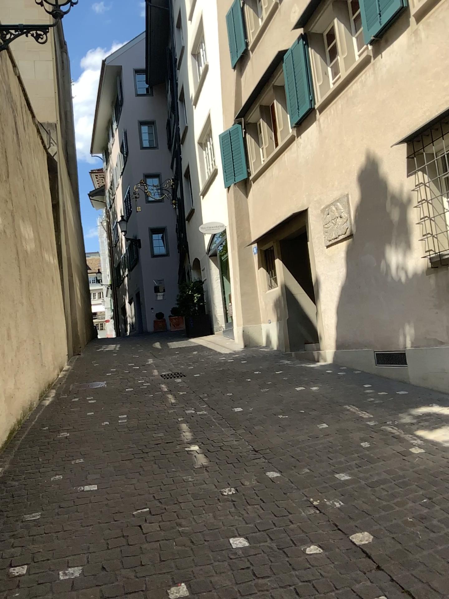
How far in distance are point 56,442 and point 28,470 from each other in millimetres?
644

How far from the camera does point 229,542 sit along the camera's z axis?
2.72m

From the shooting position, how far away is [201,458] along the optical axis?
403 centimetres

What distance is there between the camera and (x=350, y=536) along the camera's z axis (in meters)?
2.74

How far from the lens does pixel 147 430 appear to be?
482 cm

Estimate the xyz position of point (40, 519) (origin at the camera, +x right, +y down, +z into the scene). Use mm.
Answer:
(-1153, 1376, 3100)

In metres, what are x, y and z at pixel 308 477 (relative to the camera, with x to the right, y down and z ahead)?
(0.59, 1.28, 3.55)

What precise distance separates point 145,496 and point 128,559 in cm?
75

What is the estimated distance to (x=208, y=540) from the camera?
276 centimetres

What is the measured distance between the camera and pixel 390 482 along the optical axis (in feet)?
11.0

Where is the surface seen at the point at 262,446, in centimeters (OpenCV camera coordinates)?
(31, 126, 423)

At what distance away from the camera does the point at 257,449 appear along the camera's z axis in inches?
165

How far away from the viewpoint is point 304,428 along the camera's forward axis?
15.2ft

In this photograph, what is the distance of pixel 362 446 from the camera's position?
4047mm

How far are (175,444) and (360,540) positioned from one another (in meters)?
2.06
